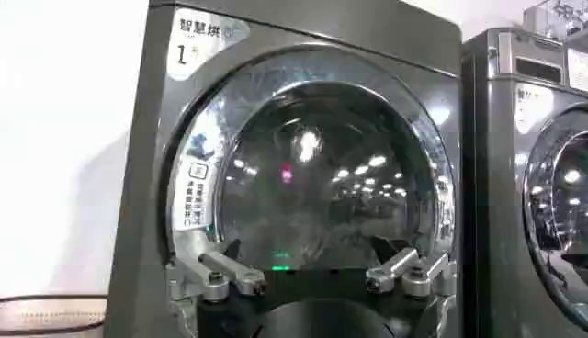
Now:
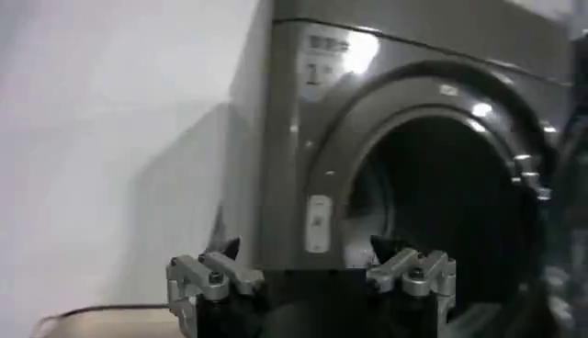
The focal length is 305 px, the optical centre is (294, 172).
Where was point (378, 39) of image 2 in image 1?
[249, 24]
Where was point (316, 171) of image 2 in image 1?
[180, 140]
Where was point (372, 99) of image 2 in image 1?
[241, 78]
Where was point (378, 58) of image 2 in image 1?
[249, 41]
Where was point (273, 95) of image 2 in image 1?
[144, 72]
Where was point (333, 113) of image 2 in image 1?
[200, 89]
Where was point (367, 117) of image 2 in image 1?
[235, 94]
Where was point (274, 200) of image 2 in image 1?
[138, 166]
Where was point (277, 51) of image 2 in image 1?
[149, 34]
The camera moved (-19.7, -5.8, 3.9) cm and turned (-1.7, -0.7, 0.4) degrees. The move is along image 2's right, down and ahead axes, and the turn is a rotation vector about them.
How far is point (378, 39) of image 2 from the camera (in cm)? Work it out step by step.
Same point in image 1: (249, 24)
Lens distortion: small
Corrected for the turn = (249, 24) rotated by (1.7, 0.7, -0.4) degrees = (251, 13)
Parallax in x = 251 - 378 = -127 px
Pixels from centre = 251 - 294 = -43 px
Depth = (focal length · move right - pixels from centre · move ahead) / parallax = (305 · (-19.7) - (-43) · 3.9) / (-127) = (-6008.5 - (-167.7)) / (-127) = -5840.8 / (-127) = 46.0 cm
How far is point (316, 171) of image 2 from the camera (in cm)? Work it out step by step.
Same point in image 1: (180, 140)
Lens distortion: small
Corrected for the turn = (180, 140) rotated by (1.7, 0.7, -0.4) degrees = (184, 132)
Parallax in x = 184 - 316 = -132 px
Pixels from centre = 184 - 294 = -110 px
Depth = (focal length · move right - pixels from centre · move ahead) / parallax = (305 · (-19.7) - (-110) · 3.9) / (-132) = (-6008.5 - (-429)) / (-132) = -5579.5 / (-132) = 42.3 cm
